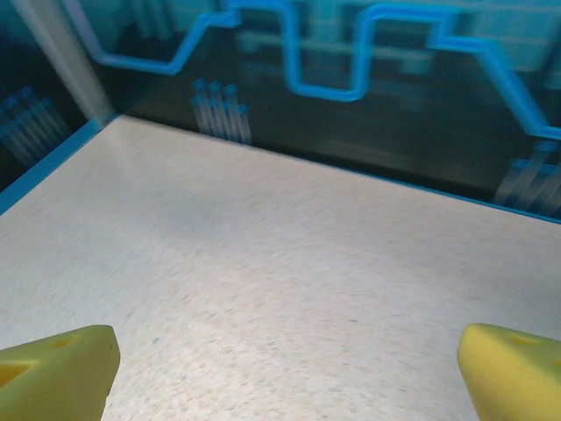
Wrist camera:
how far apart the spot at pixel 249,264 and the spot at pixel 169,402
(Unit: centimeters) Around 22.0 centimeters.
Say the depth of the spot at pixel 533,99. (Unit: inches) Around 18.1 inches.
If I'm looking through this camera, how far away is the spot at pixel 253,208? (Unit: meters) Around 0.632 meters.
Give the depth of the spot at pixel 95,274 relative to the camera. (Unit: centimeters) Around 57.2 centimeters.
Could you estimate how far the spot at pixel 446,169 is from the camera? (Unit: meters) Around 0.594 meters.
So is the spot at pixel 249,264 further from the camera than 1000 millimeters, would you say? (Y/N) N.
